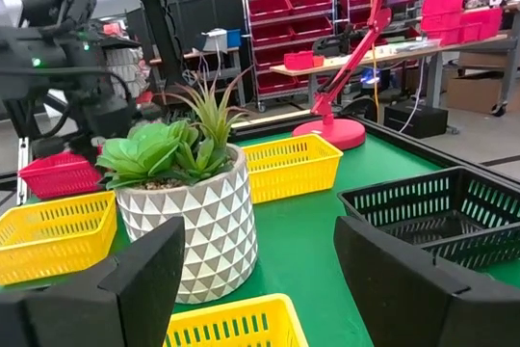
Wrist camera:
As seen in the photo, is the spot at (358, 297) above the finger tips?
no
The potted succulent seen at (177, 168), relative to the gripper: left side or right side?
left
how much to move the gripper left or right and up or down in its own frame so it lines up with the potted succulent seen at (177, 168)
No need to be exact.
left by 6 cm, down by 4 cm
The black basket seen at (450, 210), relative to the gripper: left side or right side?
right
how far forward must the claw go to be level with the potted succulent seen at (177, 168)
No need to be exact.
17 cm
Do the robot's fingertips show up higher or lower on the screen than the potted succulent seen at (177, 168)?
lower
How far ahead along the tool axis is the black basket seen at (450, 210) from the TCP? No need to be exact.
24 cm
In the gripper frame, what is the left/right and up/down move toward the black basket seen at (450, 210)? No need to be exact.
right by 26 cm, down by 11 cm
